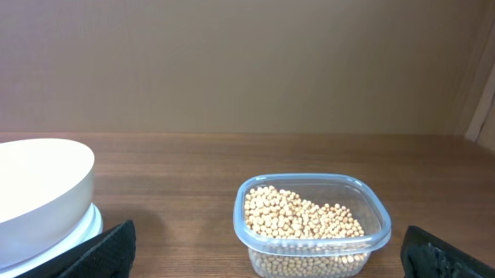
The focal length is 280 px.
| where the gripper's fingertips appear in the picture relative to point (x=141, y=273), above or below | Above. |
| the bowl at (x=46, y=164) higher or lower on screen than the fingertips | Higher. |
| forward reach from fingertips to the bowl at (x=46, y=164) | 8.7 inches. |
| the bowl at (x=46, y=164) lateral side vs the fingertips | Left. |
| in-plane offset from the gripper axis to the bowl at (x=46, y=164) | 11.0 inches left, 4.0 inches down. |
